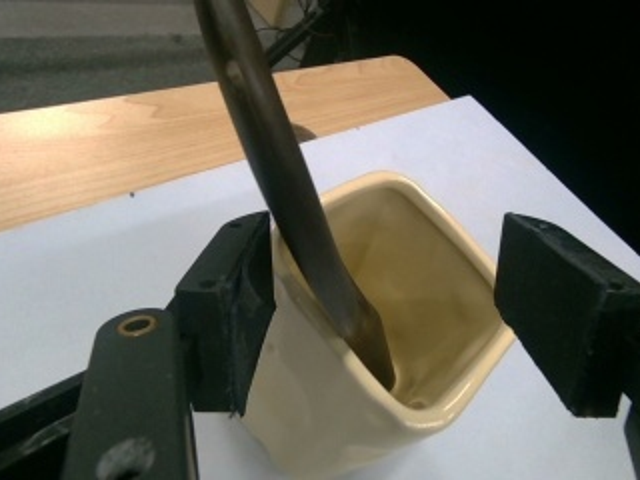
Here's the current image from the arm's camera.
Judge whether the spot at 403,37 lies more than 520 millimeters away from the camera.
Yes.
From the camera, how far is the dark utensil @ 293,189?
That's 78 millimeters.
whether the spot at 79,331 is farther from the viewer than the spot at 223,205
No.
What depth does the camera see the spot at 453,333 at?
Roughly 185 millimeters.
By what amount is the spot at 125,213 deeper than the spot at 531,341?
Roughly 156 millimeters farther from the camera.
